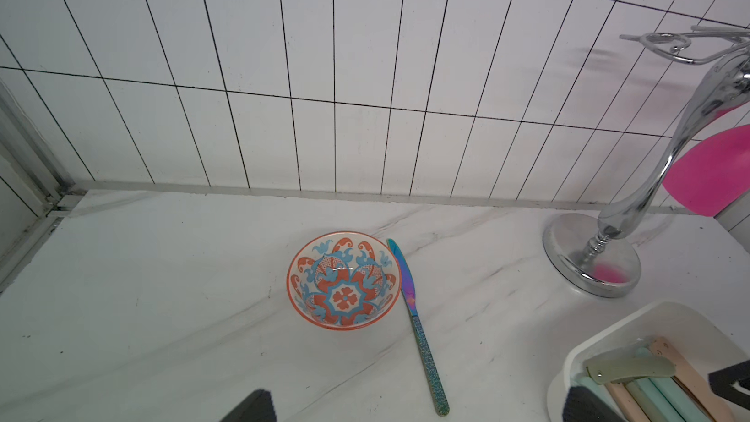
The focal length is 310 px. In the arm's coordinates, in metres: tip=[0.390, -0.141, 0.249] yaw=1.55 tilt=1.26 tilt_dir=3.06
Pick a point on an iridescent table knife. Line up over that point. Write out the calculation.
Iridescent table knife: pixel (435, 386)
Spot straight below the gripper: below the image
Error right in the image ≈ 0.072 m
Error up in the image ≈ 0.086 m
Image right, in the arm's axes = (cos(yaw), sin(yaw)) = (cos(1.55), sin(1.55)) = (0.021, 1.000)
Image up, in the arm's axes = (-sin(yaw), cos(yaw)) = (-1.000, 0.021)
Move = error right × image right + error up × image up = 0.072 × (0.021, 1.000) + 0.086 × (-1.000, 0.021) = (-0.084, 0.074) m
New position = tip + move = (0.390, -0.141) + (-0.084, 0.074) = (0.306, -0.067) m
Length of the move = √((-0.084)² + 0.074²) = 0.112 m
Lined up before the move (within 0.02 m)? 0.112 ≥ 0.02, so no
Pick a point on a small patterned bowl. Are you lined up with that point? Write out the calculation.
Small patterned bowl: pixel (344, 273)
Spot straight below the gripper: below the image
Error right in the image ≈ -0.038 m
Error up in the image ≈ 0.202 m
Image right, in the arm's axes = (cos(yaw), sin(yaw)) = (cos(1.55), sin(1.55)) = (0.021, 1.000)
Image up, in the arm's axes = (-sin(yaw), cos(yaw)) = (-1.000, 0.021)
Move = error right × image right + error up × image up = -0.038 × (0.021, 1.000) + 0.202 × (-1.000, 0.021) = (-0.203, -0.034) m
New position = tip + move = (0.390, -0.141) + (-0.203, -0.034) = (0.187, -0.175) m
Length of the move = √((-0.203)² + (-0.034)²) = 0.206 m
Lined up (within 0.02 m)? 0.206 ≥ 0.02, so no
